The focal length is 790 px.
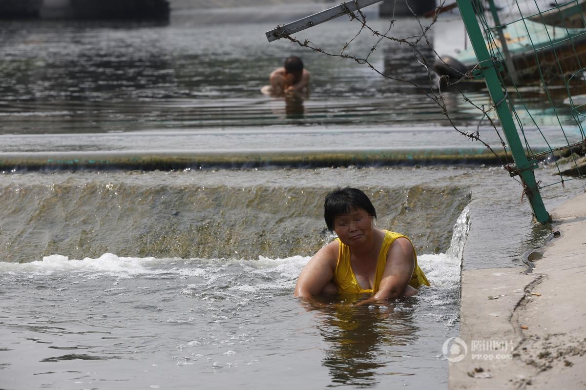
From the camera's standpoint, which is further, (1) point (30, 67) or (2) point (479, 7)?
(1) point (30, 67)

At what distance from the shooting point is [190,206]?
23.2 feet

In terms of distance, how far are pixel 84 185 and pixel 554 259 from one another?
439 cm

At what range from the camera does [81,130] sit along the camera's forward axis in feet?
33.5

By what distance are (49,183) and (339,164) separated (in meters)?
2.75

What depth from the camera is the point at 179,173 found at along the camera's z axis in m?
7.71

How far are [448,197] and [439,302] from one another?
6.21ft

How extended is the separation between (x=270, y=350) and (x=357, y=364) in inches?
21.4

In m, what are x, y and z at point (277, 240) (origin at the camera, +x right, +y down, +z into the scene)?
(-0.13, 0.39, 6.72)

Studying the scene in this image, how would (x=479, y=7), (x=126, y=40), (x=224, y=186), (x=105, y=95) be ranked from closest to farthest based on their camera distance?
(x=479, y=7)
(x=224, y=186)
(x=105, y=95)
(x=126, y=40)

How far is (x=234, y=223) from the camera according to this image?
22.6 feet

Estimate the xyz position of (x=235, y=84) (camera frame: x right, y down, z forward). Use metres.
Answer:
(-1.22, -2.35, 16.80)

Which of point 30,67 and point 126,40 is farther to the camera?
point 126,40

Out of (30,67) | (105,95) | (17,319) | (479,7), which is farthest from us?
(30,67)

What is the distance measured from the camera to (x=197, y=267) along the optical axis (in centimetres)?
637

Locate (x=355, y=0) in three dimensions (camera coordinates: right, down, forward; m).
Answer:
(0.40, -1.24, 5.05)

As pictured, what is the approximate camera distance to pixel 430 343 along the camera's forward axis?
4270mm

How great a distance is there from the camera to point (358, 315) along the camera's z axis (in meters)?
4.80

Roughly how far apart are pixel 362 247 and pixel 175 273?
1.76m

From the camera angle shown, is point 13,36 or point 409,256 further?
point 13,36

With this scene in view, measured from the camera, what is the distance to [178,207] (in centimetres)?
708

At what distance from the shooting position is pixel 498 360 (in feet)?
11.5

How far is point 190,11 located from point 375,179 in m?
70.1
